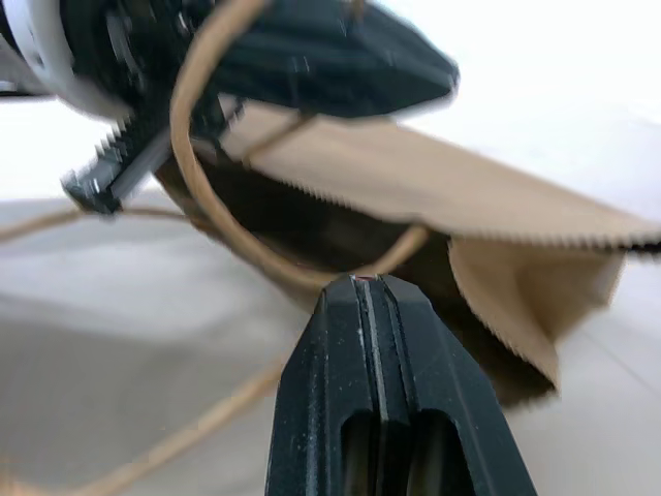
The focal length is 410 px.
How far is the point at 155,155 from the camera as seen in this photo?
116 millimetres

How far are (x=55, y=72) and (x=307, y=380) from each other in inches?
4.94

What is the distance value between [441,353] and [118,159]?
0.314 feet

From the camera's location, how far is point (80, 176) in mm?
106

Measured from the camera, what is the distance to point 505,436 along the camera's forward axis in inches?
2.20

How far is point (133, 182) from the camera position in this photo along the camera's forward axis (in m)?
0.112

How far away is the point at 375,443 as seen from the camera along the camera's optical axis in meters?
0.057

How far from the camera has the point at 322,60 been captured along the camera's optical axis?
0.319 feet

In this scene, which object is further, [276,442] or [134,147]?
[134,147]

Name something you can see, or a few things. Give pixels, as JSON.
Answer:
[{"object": "paper bag", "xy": [465, 197]}, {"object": "tan cord handle", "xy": [208, 197]}, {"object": "pale desk", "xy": [125, 352]}]

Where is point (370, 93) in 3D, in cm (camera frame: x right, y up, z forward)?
(1.1, 3.8, 10.1)

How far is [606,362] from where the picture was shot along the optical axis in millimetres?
172

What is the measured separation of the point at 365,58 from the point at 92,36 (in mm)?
81

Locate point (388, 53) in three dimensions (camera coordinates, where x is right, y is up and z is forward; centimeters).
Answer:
(1.5, 4.7, 9.8)

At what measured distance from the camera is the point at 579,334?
0.595 ft

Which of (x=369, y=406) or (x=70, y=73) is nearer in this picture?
(x=369, y=406)

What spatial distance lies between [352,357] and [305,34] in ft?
0.245

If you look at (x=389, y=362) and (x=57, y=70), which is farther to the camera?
(x=57, y=70)
